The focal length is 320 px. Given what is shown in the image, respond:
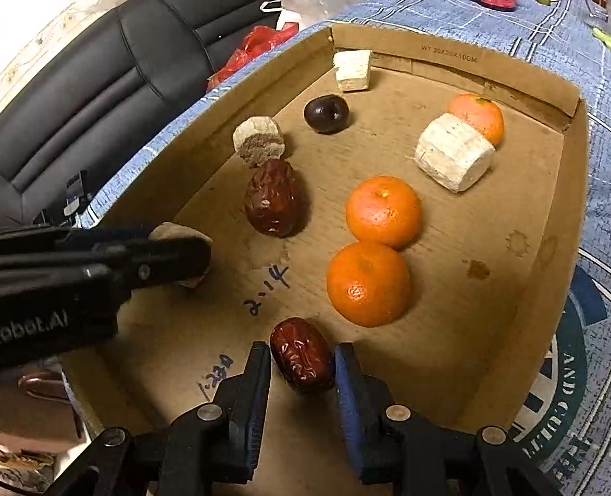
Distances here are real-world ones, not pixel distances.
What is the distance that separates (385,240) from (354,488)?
105mm

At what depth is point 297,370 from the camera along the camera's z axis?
0.369 ft

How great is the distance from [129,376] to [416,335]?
14.8 cm

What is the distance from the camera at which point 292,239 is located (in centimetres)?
16.1

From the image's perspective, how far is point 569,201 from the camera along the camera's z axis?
11.4 centimetres

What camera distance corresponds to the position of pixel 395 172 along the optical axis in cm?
16.8

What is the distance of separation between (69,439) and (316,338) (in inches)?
51.33

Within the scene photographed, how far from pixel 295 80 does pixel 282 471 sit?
250mm

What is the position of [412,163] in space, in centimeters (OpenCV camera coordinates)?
(6.0, -4.8, 16.9)

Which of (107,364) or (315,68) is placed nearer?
(107,364)

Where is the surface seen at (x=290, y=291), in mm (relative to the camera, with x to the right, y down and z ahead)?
(-7, 20, 147)

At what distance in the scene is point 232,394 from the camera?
0.087 m

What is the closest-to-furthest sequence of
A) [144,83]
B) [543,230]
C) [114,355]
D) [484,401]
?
[484,401] → [543,230] → [114,355] → [144,83]

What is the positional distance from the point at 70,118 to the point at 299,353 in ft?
3.499

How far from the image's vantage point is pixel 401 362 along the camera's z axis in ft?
0.398

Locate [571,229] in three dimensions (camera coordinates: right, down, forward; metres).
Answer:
(0.112, -0.010, 0.100)

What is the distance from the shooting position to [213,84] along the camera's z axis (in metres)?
0.603

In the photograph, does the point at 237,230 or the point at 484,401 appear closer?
the point at 484,401

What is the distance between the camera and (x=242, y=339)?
0.461ft

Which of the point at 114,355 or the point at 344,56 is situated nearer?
the point at 114,355

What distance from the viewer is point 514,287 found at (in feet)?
0.407

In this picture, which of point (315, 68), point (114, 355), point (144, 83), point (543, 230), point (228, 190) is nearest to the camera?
point (543, 230)

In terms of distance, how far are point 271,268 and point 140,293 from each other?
3.27 inches
